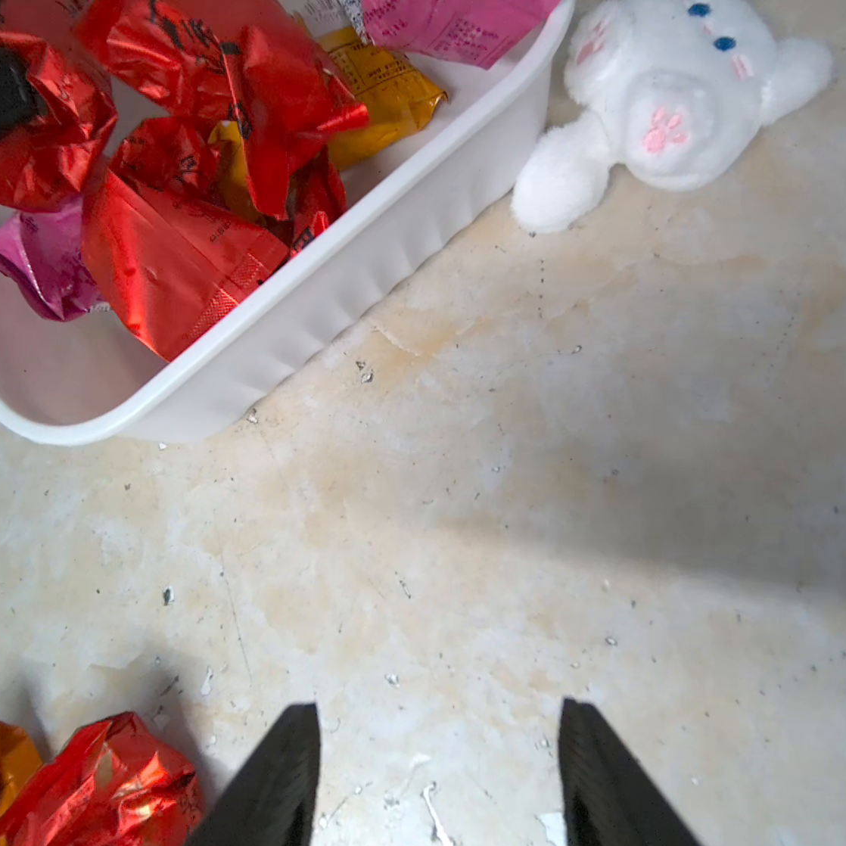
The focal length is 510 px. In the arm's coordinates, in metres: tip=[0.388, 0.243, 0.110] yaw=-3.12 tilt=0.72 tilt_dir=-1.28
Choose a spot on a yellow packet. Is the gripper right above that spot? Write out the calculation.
Yellow packet: at (387, 83)
Going straight down, the gripper lands at: (478, 654)
Gap right in the image ~ -0.029 m
Gap up in the image ~ 0.208 m
Image right, in the arm's axes = (cos(yaw), sin(yaw)) = (cos(-3.12), sin(-3.12)) = (-1.000, -0.022)
Image up, in the arm's axes = (-sin(yaw), cos(yaw)) = (0.022, -1.000)
Move = gap right * image right + gap up * image up = -0.029 * (-1.000, -0.022) + 0.208 * (0.022, -1.000) = (0.034, -0.207) m
New position = tip + move = (0.388, 0.243) + (0.034, -0.207) = (0.422, 0.036) m
Length of the move = sqrt(0.034**2 + (-0.207)**2) = 0.210 m
Lined up (within 0.02 m)? 0.210 >= 0.02, so no
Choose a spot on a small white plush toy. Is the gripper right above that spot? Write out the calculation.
Small white plush toy: at (680, 73)
Going straight down, the gripper lands at: (478, 654)
Gap right in the image ~ 0.076 m
Gap up in the image ~ 0.179 m
Image right, in the arm's axes = (cos(yaw), sin(yaw)) = (cos(-3.12), sin(-3.12)) = (-1.000, -0.022)
Image up, in the arm's axes = (-sin(yaw), cos(yaw)) = (0.022, -1.000)
Move = gap right * image right + gap up * image up = 0.076 * (-1.000, -0.022) + 0.179 * (0.022, -1.000) = (-0.072, -0.181) m
New position = tip + move = (0.388, 0.243) + (-0.072, -0.181) = (0.316, 0.062) m
Length of the move = sqrt((-0.072)**2 + (-0.181)**2) = 0.195 m
Lined up (within 0.02 m)? 0.195 >= 0.02, so no
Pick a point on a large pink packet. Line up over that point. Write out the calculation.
Large pink packet: at (463, 35)
Going straight down, the gripper lands at: (478, 654)
Gap right in the image ~ 0.006 m, ignoring height (the point only appears left of the landing spot because of the viewpoint)
Gap up in the image ~ 0.186 m
Image right, in the arm's axes = (cos(yaw), sin(yaw)) = (cos(-3.12), sin(-3.12)) = (-1.000, -0.022)
Image up, in the arm's axes = (-sin(yaw), cos(yaw)) = (0.022, -1.000)
Move = gap right * image right + gap up * image up = 0.006 * (-1.000, -0.022) + 0.186 * (0.022, -1.000) = (-0.002, -0.186) m
New position = tip + move = (0.388, 0.243) + (-0.002, -0.186) = (0.386, 0.057) m
Length of the move = sqrt((-0.002)**2 + (-0.186)**2) = 0.186 m
Lined up before the move (within 0.02 m)? 0.186 >= 0.02, so no
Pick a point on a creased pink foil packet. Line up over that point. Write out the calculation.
Creased pink foil packet: at (34, 247)
Going straight down, the gripper lands at: (478, 654)
Gap right in the image ~ -0.156 m
Gap up in the image ~ 0.136 m
Image right, in the arm's axes = (cos(yaw), sin(yaw)) = (cos(-3.12), sin(-3.12)) = (-1.000, -0.022)
Image up, in the arm's axes = (-sin(yaw), cos(yaw)) = (0.022, -1.000)
Move = gap right * image right + gap up * image up = -0.156 * (-1.000, -0.022) + 0.136 * (0.022, -1.000) = (0.159, -0.133) m
New position = tip + move = (0.388, 0.243) + (0.159, -0.133) = (0.547, 0.110) m
Length of the move = sqrt(0.159**2 + (-0.133)**2) = 0.207 m
Lined up before the move (within 0.02 m)? 0.207 >= 0.02, so no
